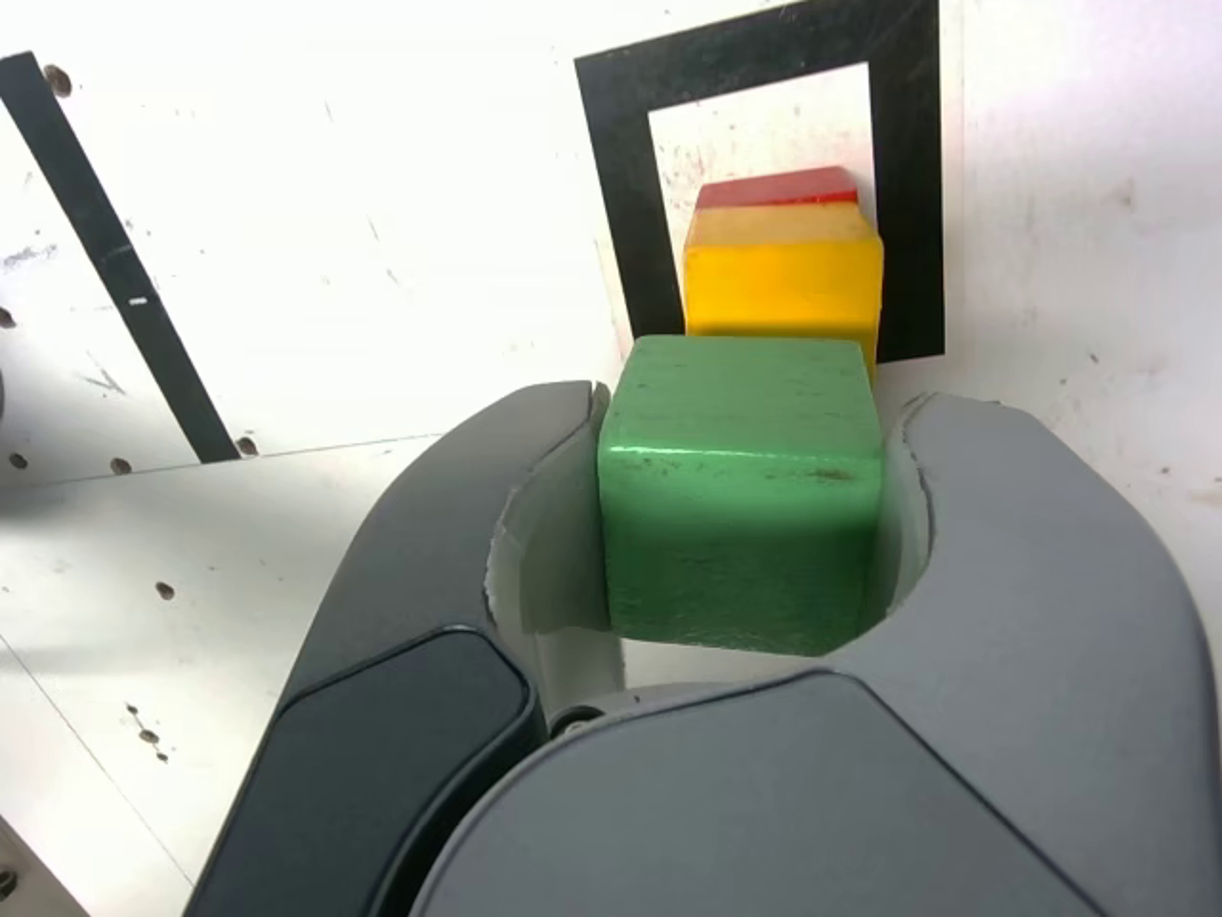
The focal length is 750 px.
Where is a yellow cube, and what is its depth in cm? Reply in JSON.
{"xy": [781, 289], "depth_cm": 15.4}
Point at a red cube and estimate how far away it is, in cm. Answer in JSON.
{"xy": [774, 190], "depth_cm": 19.5}
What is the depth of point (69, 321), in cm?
28.3
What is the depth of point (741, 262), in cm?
15.3
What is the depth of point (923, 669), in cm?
6.1
